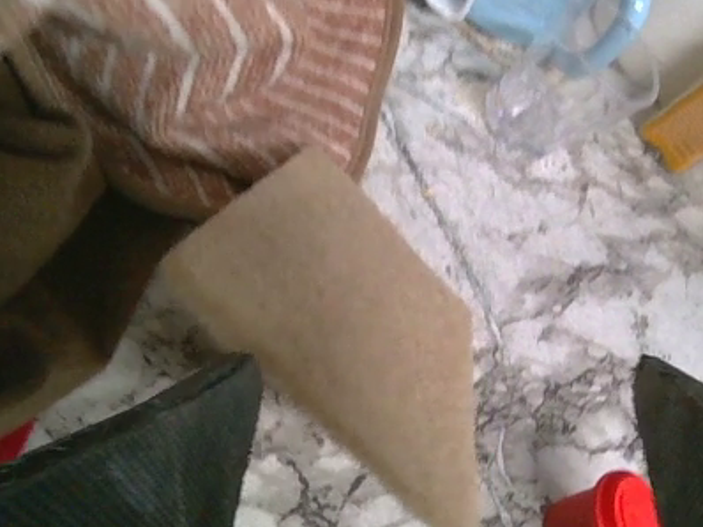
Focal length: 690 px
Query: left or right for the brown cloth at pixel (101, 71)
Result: left
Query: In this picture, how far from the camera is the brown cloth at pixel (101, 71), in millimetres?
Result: 215
